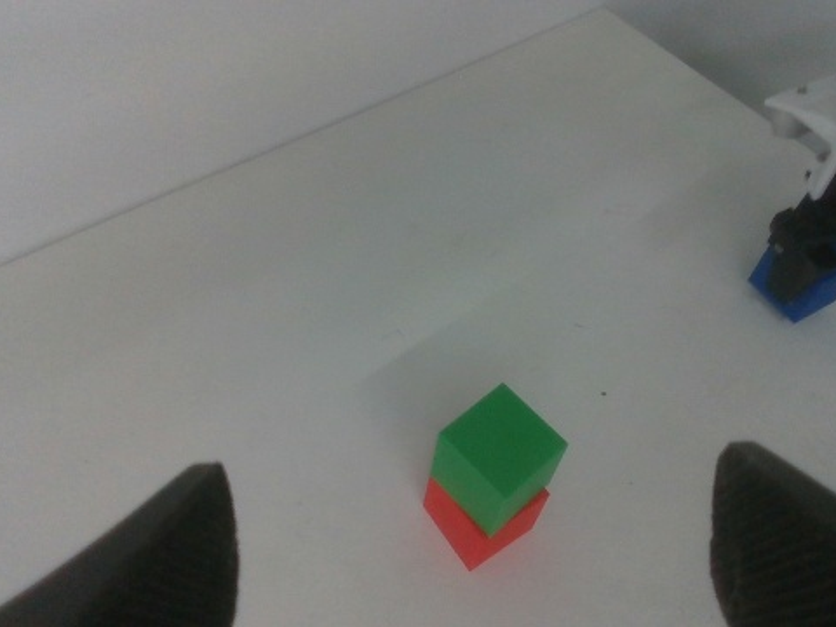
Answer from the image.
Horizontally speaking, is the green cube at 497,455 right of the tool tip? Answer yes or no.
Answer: yes
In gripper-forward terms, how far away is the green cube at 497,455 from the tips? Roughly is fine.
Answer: Roughly 25 cm.
